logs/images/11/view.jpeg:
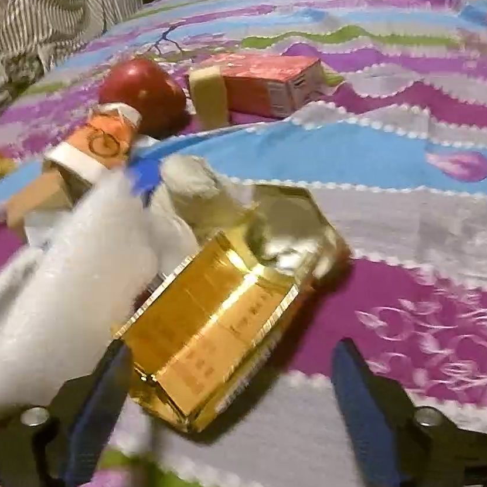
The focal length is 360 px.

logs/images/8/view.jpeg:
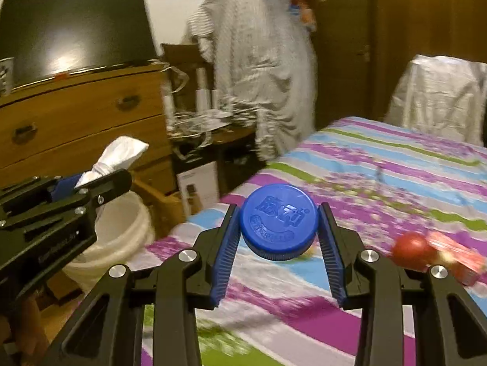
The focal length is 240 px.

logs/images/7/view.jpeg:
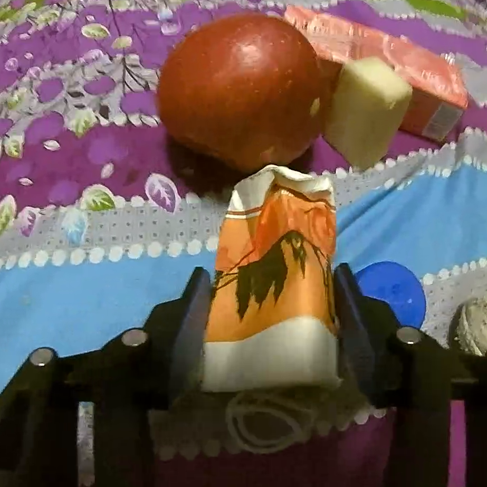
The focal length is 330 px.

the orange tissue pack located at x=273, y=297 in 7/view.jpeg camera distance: 9.3 cm
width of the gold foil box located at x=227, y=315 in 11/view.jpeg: 4.5 cm
